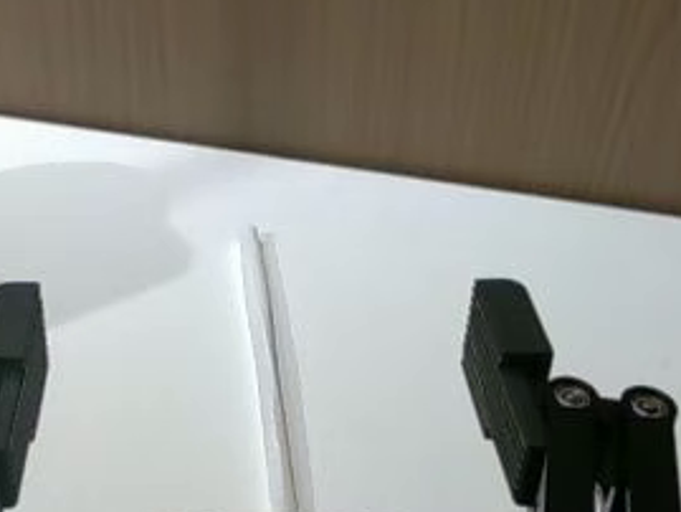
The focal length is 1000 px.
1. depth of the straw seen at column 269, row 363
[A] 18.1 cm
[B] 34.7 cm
B
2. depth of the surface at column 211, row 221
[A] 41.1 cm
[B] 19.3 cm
A
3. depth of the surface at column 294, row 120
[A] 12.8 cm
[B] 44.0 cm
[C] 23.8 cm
B
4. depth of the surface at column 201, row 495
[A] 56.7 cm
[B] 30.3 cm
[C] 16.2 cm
B
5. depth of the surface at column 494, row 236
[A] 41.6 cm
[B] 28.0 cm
A
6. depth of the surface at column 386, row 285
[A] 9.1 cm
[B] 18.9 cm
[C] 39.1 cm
C
